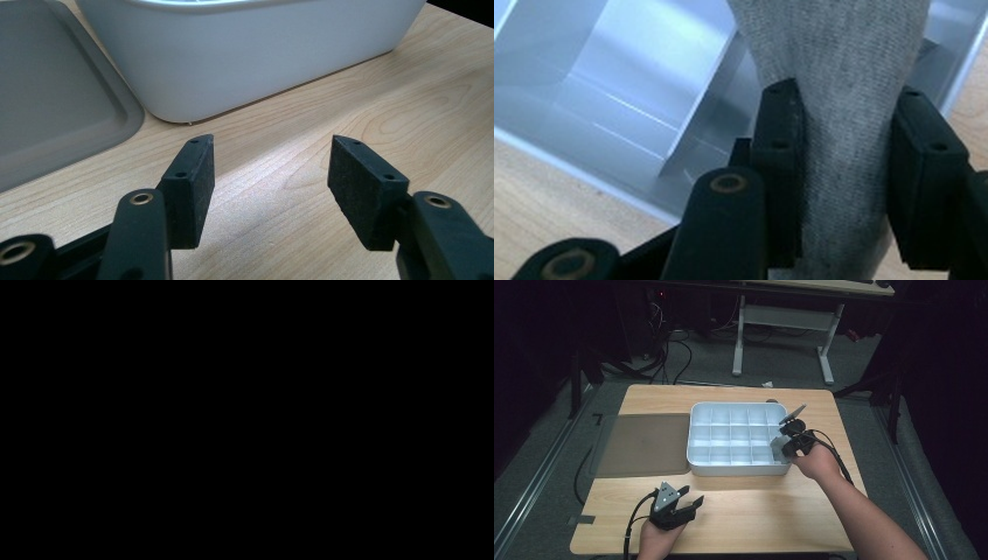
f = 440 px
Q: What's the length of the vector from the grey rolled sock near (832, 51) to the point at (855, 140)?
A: 18 mm
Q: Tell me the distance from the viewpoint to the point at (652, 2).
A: 187 mm
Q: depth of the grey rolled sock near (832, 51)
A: 81 mm
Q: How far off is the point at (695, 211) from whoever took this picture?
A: 66 mm
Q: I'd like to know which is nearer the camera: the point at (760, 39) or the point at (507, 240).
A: The point at (760, 39)
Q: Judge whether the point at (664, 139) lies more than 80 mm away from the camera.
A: Yes
